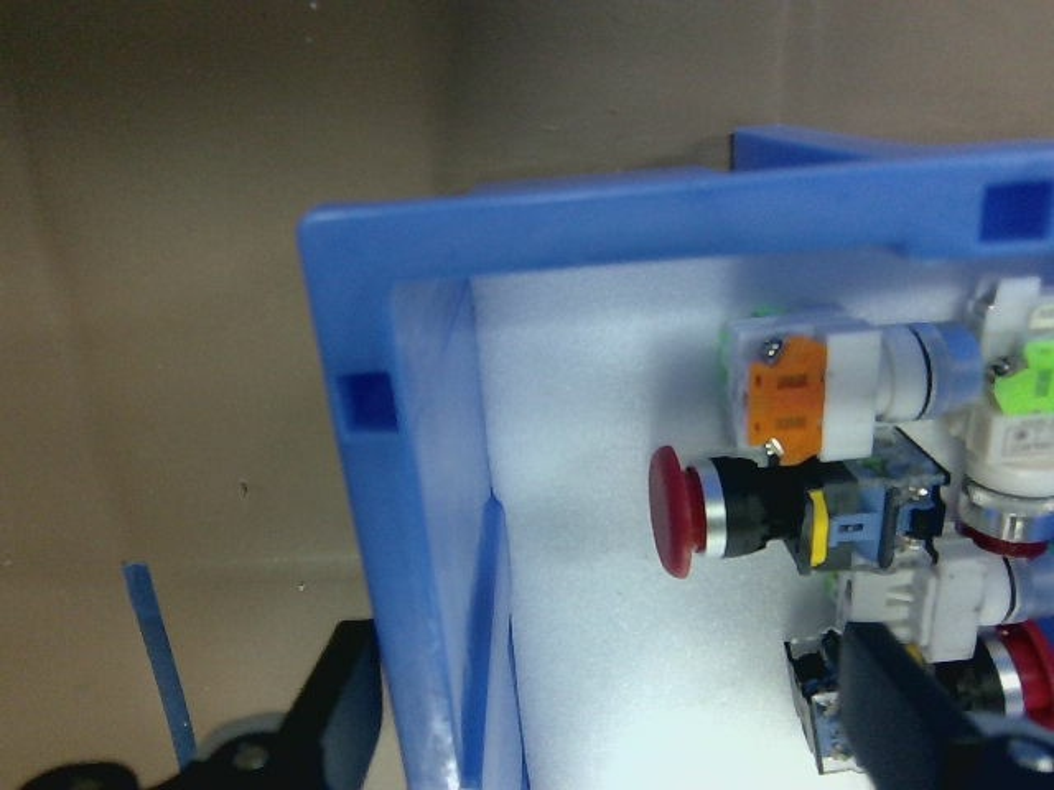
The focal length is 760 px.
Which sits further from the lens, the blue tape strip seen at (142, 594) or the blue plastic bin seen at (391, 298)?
blue tape strip
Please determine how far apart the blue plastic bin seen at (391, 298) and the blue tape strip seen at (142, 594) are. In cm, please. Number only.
24
